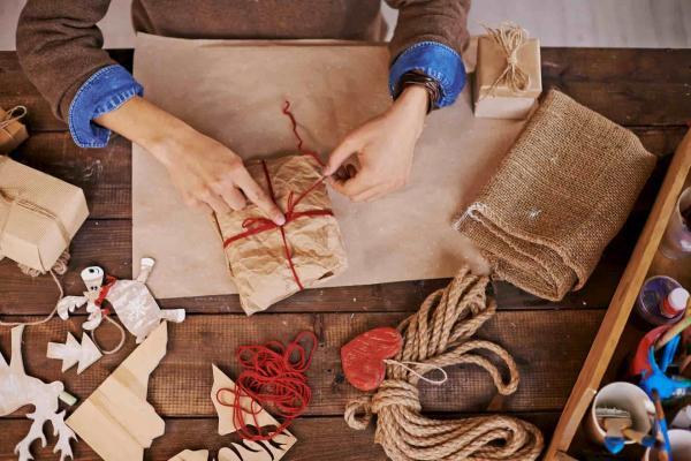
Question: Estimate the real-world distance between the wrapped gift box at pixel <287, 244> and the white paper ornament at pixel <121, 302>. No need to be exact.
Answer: 21 centimetres.

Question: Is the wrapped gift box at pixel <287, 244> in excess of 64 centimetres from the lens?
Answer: Yes.

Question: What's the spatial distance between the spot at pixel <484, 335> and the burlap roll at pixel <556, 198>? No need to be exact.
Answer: 19 centimetres.

